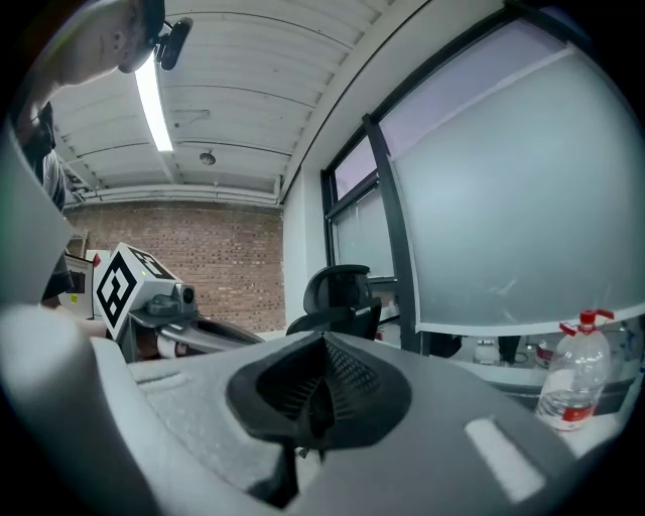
### How far back from the lens is the point at (358, 172) in m? Format: JSON
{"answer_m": 1.45}

### Does the point at (276, 332) fall at a range of less than 1.5 m from the camera? Format: JSON
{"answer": false}

### what depth is the point at (288, 121) at
Give it in m. Format: JSON
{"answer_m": 1.36}

### Measure how far the point at (385, 249) and the point at (276, 332) are from each other. Give it in m. Format: JSON
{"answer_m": 2.30}

